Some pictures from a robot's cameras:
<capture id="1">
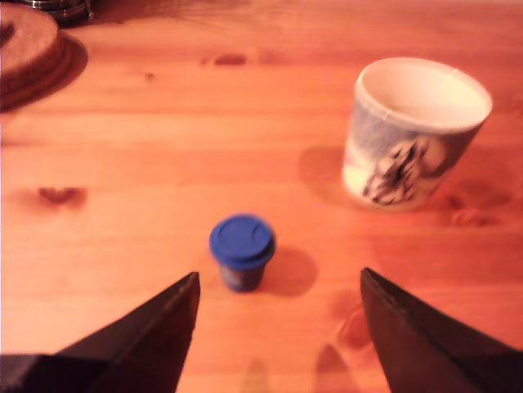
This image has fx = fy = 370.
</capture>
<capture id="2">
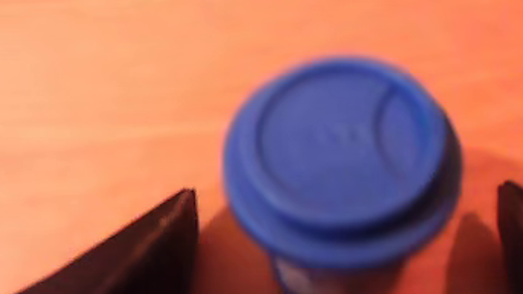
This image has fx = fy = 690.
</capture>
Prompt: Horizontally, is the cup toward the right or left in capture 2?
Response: Right.

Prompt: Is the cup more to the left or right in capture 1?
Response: Right.

